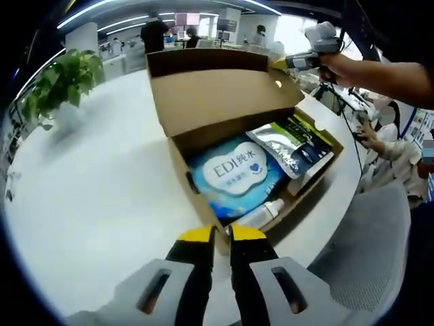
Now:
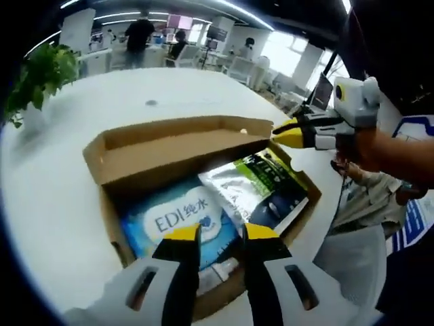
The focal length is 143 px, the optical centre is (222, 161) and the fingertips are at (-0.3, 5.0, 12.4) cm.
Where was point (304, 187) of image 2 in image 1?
[328, 142]
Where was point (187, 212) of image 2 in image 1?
[239, 160]
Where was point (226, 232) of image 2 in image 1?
[271, 176]
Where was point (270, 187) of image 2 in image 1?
[301, 140]
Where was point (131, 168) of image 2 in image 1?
[192, 124]
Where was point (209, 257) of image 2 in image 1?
[260, 197]
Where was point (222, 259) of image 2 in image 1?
[271, 198]
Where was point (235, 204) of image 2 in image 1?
[276, 151]
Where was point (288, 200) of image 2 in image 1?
[316, 150]
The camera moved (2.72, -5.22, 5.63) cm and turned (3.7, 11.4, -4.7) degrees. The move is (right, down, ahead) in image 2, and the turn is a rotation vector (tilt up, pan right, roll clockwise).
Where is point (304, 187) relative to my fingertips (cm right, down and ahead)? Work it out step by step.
Same point in image 1: (328, 142)
Lens distortion: too large to triangulate
Depth ≈ 22.7 cm
Right of the camera ≈ 14.8 cm
Down from the camera ≈ 4.6 cm
Offset = (right, down, depth) - fingertips = (14.8, 4.6, 22.7) - (-0.3, 5.0, 12.4) = (15.1, -0.4, 10.3) cm
Between the fingers? no
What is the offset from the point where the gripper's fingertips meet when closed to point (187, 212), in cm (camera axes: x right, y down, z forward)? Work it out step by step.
Same point in image 1: (239, 160)
Lens distortion: small
Without the rotation = (239, 160) rotated by (-3.7, -11.4, 4.7) degrees = (210, 169)
Disparity in y = 169 - 212 = -43 px
Pixels from centre = 169 - 161 = 8 px
Depth = (focal length · move down - pixels from centre · move ahead) / disparity = (143 · (-5.22) - 8 · 5.63) / (-43) = (-746.46 - 45.04) / (-43) = -791.5 / (-43) = 18.4 cm
Right of the camera ≈ -4.8 cm
Down from the camera ≈ 6.9 cm
Offset = (right, down, depth) - fingertips = (-4.8, 6.9, 18.4) - (-0.3, 5.0, 12.4) = (-4.5, 1.9, 6.0) cm
Between the fingers? no
